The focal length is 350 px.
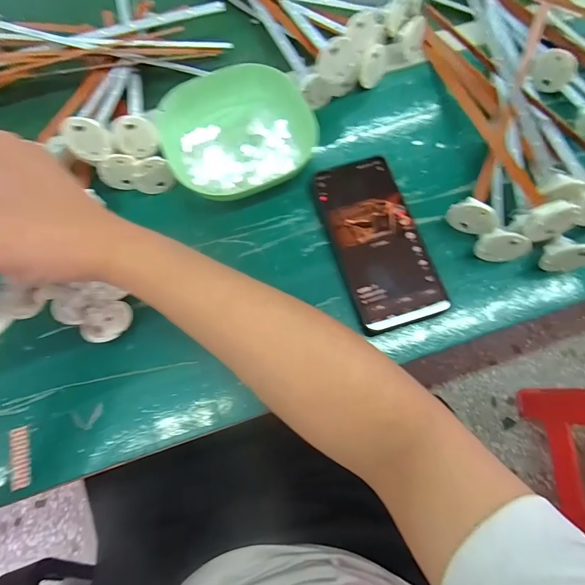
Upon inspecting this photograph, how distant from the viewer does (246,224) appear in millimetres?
335

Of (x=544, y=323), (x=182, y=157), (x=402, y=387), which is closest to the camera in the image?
(x=402, y=387)

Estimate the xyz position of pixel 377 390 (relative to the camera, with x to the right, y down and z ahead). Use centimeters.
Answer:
(5.2, 6.0, 21.2)

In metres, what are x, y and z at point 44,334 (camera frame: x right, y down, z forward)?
(-0.218, 0.037, 0.305)

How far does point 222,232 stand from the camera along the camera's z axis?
13.03 inches

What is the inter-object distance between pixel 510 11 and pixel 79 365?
0.59 meters

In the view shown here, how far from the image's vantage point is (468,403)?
97.8 centimetres

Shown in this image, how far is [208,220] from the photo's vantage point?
1.104 feet

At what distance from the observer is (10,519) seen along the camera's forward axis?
3.074 ft

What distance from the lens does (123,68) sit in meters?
0.39

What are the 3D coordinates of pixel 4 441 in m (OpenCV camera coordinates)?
(-0.232, 0.120, 0.280)

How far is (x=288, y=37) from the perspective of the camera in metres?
0.39

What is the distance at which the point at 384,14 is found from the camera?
368 mm

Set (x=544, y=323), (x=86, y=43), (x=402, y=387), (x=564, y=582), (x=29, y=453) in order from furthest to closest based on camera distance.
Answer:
(x=544, y=323) > (x=86, y=43) > (x=29, y=453) > (x=402, y=387) > (x=564, y=582)

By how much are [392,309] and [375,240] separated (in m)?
0.07

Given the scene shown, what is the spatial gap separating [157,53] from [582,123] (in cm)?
45.8

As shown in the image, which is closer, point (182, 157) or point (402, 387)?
point (402, 387)

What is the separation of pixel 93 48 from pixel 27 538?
1183 millimetres

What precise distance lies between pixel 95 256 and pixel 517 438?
1.11m

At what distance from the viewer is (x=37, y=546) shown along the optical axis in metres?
0.93

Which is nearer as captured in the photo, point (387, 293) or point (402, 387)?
point (402, 387)

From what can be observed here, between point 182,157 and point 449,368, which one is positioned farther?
point 449,368
